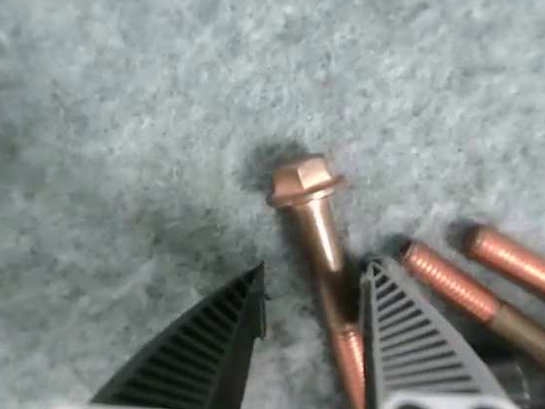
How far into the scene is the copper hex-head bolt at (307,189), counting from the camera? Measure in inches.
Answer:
4.1 inches.
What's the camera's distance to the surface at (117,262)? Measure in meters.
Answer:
0.124 meters.
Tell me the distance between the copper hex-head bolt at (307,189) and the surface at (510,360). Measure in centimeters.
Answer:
6.8 centimeters.
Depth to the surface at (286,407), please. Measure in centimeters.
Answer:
12.5 centimeters.
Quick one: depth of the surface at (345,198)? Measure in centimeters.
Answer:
11.7 centimeters.
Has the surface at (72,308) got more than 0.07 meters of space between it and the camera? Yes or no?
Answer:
Yes.
